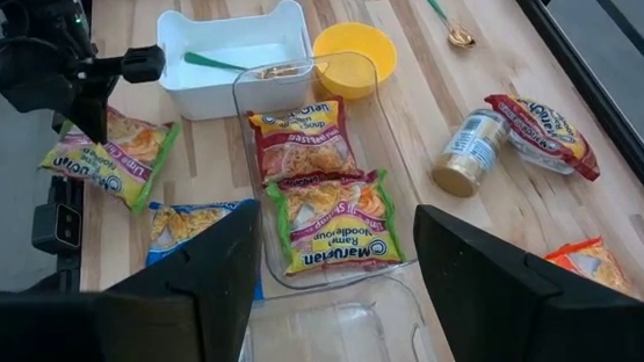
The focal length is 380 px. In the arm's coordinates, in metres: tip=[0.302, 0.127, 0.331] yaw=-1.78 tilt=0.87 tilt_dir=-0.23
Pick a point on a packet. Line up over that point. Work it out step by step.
Packet: at (551, 145)
Where the gripper would land: (310, 327)
Gap right in the image ≈ 0.285 m
Gap up in the image ≈ 0.188 m
Image right, in the arm's axes = (cos(yaw), sin(yaw)) = (cos(-1.78), sin(-1.78)) = (-0.208, -0.978)
Image up, in the arm's axes = (-sin(yaw), cos(yaw)) = (0.978, -0.208)
Move = gap right × image right + gap up × image up = 0.285 × (-0.208, -0.978) + 0.188 × (0.978, -0.208) = (0.125, -0.318) m
Goal = tip + move = (0.302, 0.127) + (0.125, -0.318) = (0.427, -0.191) m
Distance to move = √(0.125² + (-0.318)²) = 0.342 m
Lined up before moving (within 0.02 m)? 0.342 ≥ 0.02, so no
